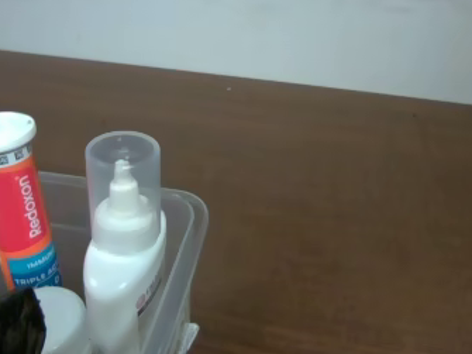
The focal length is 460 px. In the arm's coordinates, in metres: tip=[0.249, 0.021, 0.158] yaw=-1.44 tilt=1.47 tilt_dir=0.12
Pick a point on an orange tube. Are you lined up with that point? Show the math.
Orange tube: at (6, 205)
Going straight down, the gripper lands: below the picture
Error right in the picture ≈ -0.115 m
Error up in the picture ≈ 0.102 m
Picture right, in the arm's axes = (cos(yaw), sin(yaw)) = (cos(-1.44), sin(-1.44)) = (0.130, -0.991)
Picture up, in the arm's axes = (-sin(yaw), cos(yaw)) = (0.991, 0.130)
Move = error right · picture right + error up · picture up = -0.115 · (0.130, -0.991) + 0.102 · (0.991, 0.130) = (0.086, 0.127) m
Goal = tip + move = (0.249, 0.021) + (0.086, 0.127) = (0.335, 0.148) m
Distance to move = √(0.086² + 0.127²) = 0.153 m
Lined up (within 0.02 m)? 0.153 ≥ 0.02, so no
